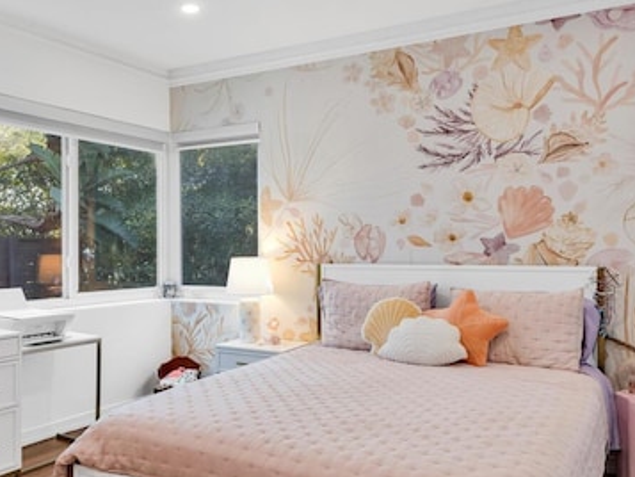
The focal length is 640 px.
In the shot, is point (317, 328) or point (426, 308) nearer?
point (426, 308)

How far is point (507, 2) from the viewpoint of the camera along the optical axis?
3.73 m

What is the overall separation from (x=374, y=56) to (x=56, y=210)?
2.32 metres

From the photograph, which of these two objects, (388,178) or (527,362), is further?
(388,178)

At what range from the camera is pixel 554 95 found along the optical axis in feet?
12.2

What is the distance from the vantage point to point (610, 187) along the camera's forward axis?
3.59 meters

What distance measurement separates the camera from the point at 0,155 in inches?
147

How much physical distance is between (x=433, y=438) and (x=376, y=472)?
1.05 feet

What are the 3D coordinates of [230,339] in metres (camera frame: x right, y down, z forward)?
(-0.65, 0.74, 4.61)

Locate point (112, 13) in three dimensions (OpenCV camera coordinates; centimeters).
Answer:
(-119, -131, 362)

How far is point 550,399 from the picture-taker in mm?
2600

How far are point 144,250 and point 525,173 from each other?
2755 mm

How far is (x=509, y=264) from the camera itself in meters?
3.80

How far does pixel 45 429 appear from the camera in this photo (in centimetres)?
381

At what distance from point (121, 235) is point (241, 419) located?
2.73 meters

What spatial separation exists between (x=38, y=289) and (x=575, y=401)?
312 cm

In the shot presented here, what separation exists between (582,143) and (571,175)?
18 cm

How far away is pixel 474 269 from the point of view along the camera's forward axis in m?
3.80

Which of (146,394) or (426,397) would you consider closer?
(426,397)

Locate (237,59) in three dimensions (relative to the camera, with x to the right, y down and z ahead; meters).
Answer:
(-0.59, -1.29, 4.59)

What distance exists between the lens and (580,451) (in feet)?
7.12

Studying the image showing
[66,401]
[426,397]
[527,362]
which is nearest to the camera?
[426,397]

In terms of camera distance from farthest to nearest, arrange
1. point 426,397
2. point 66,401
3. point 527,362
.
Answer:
point 66,401 > point 527,362 > point 426,397
